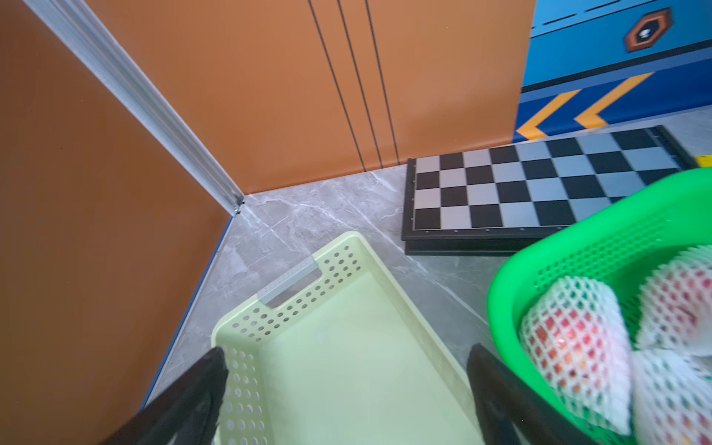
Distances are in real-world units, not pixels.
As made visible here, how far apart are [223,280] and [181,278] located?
0.10 m

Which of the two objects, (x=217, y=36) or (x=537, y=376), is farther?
(x=217, y=36)

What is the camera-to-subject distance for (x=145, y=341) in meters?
0.42

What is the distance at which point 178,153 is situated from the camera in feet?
1.66

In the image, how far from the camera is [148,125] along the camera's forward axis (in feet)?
1.51

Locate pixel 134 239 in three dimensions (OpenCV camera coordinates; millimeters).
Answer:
(-360, 33, 418)

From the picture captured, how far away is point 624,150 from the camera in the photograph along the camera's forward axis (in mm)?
309

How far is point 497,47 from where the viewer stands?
34.9 centimetres

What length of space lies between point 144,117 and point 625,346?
27.03 inches

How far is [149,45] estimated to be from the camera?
1.296 ft

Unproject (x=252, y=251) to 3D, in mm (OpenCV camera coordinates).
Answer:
(-182, 59, 472)

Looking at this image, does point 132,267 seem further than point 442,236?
Yes

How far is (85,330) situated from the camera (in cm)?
35.0

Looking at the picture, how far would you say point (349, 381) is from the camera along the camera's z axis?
0.29 metres

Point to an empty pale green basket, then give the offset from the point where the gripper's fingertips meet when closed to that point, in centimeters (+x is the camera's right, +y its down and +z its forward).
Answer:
(347,309), offset (-0.2, 6.5, 24.5)

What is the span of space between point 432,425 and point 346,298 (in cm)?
16.0

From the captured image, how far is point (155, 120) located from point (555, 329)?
2.105 feet

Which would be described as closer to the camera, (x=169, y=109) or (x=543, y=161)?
(x=543, y=161)
